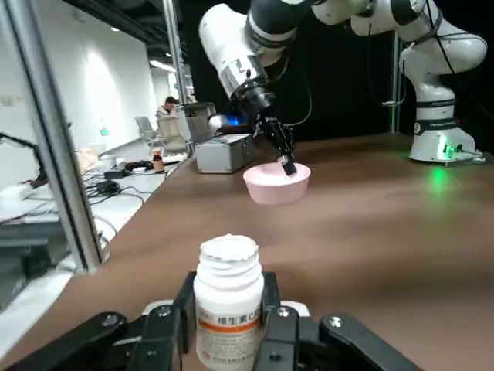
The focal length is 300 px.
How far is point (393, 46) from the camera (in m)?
1.557
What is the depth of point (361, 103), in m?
1.646
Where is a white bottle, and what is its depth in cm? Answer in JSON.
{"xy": [228, 284], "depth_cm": 12.5}
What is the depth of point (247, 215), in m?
0.760
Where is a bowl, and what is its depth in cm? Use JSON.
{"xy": [270, 185], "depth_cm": 42.3}
